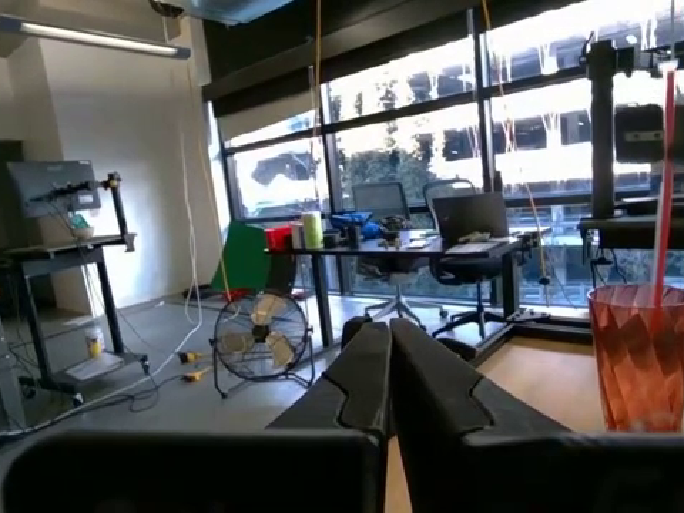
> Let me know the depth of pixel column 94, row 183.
2793 millimeters
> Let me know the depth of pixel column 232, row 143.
4812 millimeters
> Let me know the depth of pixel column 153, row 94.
4575 millimeters
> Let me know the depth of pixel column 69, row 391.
2670 millimeters
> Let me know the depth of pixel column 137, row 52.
4215 millimeters
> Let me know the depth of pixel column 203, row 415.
2331 millimeters
